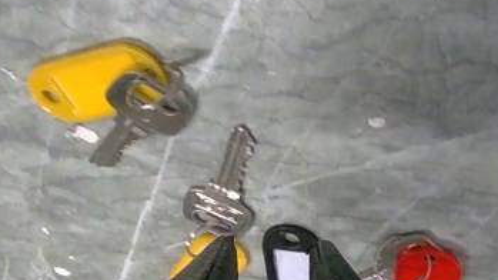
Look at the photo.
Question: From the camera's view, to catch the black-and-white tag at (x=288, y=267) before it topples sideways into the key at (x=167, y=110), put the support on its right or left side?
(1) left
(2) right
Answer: (1)

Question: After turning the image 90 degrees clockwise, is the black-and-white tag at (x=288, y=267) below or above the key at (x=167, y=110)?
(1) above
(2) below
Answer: (2)

